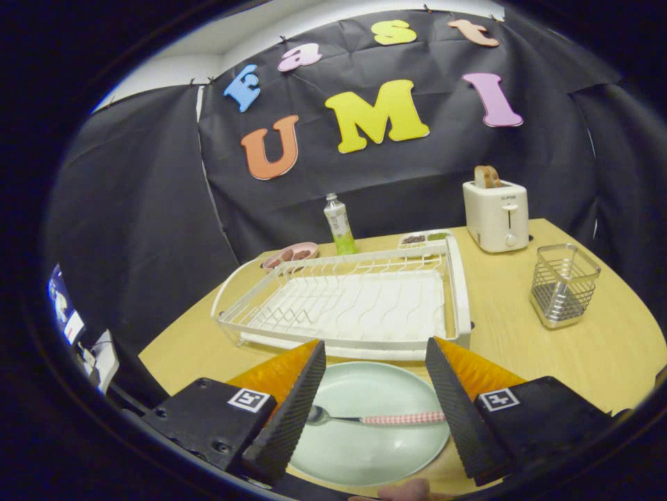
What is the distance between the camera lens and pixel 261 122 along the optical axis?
0.774m

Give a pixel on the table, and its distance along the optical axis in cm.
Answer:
(518, 334), 18.9 cm

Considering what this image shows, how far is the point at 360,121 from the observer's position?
0.658 meters

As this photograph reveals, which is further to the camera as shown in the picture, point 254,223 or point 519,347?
point 254,223

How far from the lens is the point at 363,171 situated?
73.5 cm

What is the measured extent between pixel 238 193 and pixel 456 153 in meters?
0.918

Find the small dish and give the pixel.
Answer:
(290,256)

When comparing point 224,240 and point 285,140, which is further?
point 224,240

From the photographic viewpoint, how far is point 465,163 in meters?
0.594

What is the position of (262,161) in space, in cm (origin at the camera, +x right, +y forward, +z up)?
(-32.0, 84.6, 42.7)

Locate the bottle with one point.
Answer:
[339,223]

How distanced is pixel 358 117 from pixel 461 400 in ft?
2.790

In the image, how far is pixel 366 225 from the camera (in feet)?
2.673

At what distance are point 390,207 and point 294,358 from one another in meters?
0.718

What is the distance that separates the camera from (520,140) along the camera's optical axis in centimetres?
47.0

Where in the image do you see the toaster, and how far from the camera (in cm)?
(497, 214), 36.4 cm

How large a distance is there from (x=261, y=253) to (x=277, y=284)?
50.4 cm

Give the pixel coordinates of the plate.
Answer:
[372,445]

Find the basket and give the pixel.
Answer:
(563,285)

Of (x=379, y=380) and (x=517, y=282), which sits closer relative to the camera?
(x=379, y=380)

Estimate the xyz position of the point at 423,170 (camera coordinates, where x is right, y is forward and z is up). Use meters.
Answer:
(0.287, 0.659, 0.310)

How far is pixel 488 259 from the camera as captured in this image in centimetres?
40.5

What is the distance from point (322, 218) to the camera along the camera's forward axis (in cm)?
86.7
